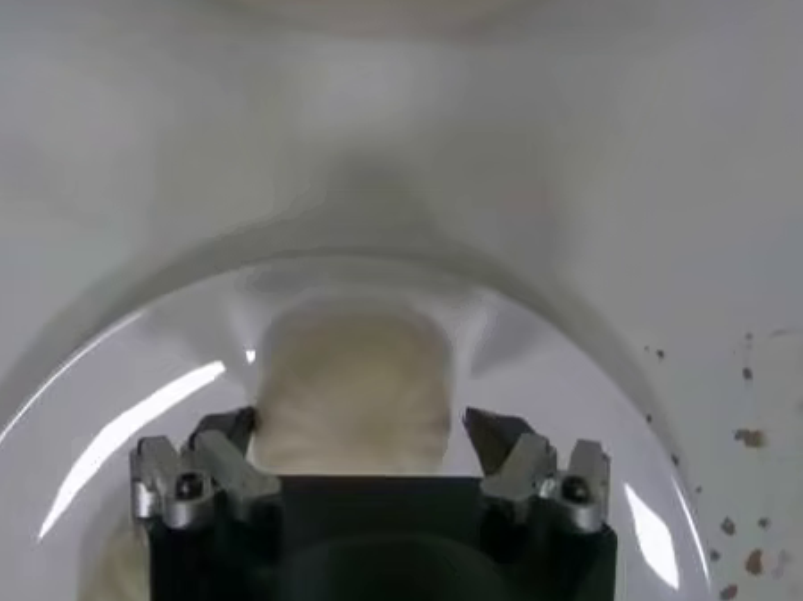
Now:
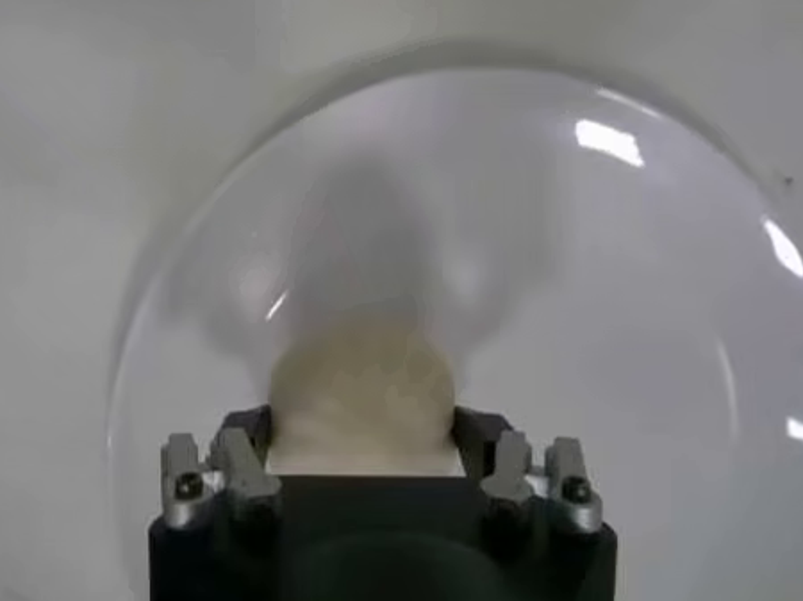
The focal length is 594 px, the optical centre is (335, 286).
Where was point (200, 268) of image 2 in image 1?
[22, 466]
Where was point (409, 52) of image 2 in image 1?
[265, 223]
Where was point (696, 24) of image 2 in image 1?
[566, 191]
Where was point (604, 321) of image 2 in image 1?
hidden
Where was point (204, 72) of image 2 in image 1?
[47, 244]
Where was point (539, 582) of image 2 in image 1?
on the gripper
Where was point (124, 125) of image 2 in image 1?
out of view
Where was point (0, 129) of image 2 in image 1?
out of view
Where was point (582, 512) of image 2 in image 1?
on the gripper
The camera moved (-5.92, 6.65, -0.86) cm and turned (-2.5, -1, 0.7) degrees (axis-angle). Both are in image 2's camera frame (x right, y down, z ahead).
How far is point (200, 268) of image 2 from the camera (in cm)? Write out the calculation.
Same point in image 1: (22, 466)
Lens distortion: small
Without the rotation = (22, 466) rotated by (2.5, 1, -0.7) degrees = (41, 440)
Parallax in y = 440 − 268 = 172 px
Pixels from centre = 440 − 286 = 154 px
Depth = (focal length × move down − pixels from centre × move ahead) / parallax = (594 × 6.65 − 154 × (-0.86)) / 172 = (3950.1 − (-132.44)) / 172 = 4082.54 / 172 = 23.7 cm
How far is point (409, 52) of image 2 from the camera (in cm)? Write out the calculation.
Same point in image 1: (265, 223)
Lens distortion: small
Without the rotation = (265, 223) rotated by (2.5, 1, -0.7) degrees = (274, 198)
Parallax in y = 198 − 52 = 146 px
Pixels from centre = 198 − 286 = -88 px
Depth = (focal length × move down − pixels from centre × move ahead) / parallax = (594 × 6.65 − (-88) × (-0.86)) / 146 = (3950.1 − 75.68) / 146 = 3874.42 / 146 = 26.5 cm
